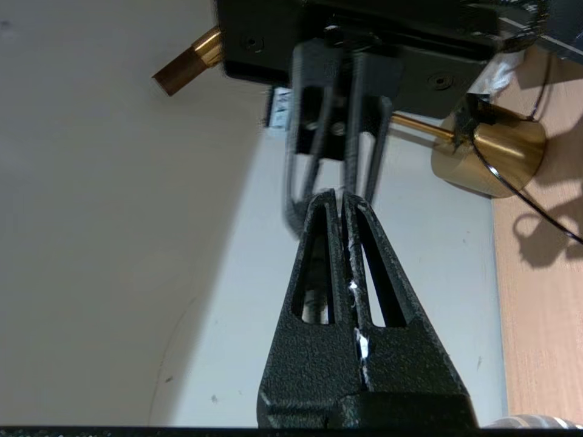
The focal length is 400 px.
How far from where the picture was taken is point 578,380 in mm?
390

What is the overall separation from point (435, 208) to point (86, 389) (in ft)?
1.612

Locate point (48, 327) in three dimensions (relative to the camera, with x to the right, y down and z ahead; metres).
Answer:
(-0.235, 0.106, 0.386)

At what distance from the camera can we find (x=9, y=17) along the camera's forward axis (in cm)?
54.0

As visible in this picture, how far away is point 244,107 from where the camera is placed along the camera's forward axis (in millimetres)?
570

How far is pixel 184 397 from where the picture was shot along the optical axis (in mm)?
385

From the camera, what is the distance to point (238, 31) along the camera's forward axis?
173 mm

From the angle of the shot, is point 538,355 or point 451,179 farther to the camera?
point 451,179

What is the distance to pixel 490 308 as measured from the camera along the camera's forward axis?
1.740 ft

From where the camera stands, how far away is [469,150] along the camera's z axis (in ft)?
1.686

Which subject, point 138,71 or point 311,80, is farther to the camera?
point 138,71

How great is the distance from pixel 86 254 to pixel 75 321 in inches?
2.79

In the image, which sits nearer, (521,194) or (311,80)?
(311,80)

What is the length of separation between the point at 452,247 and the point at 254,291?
0.969ft

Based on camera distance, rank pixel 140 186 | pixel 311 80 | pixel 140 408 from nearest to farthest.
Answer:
pixel 311 80
pixel 140 408
pixel 140 186

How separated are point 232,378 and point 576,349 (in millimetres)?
364

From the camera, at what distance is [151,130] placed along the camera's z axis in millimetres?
514

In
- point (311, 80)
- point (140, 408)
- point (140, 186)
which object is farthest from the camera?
point (140, 186)

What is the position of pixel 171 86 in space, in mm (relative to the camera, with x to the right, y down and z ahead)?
(-158, -175, 528)

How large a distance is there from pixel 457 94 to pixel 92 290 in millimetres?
387

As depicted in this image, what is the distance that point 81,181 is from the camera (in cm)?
46.1

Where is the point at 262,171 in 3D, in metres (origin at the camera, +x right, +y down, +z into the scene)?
(-0.038, -0.063, 0.529)

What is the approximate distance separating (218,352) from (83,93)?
14.60 inches
